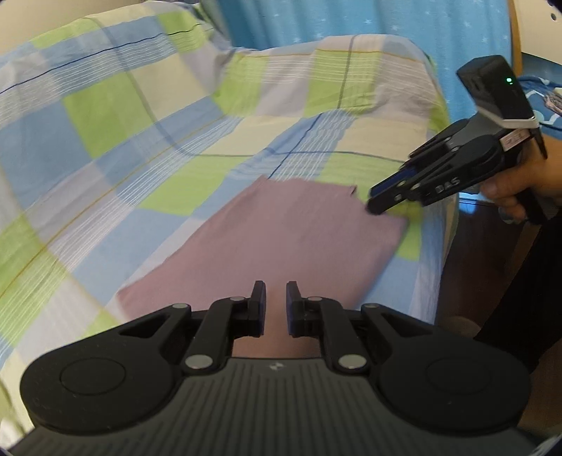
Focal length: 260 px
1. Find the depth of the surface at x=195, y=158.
52.5 cm.
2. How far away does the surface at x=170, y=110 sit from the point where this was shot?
54.3 cm.
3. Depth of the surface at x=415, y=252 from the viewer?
23.5 cm.
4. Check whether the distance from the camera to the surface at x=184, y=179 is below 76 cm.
Yep.
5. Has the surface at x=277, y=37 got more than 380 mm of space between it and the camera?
Yep.
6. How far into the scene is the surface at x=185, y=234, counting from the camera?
32.3 cm.
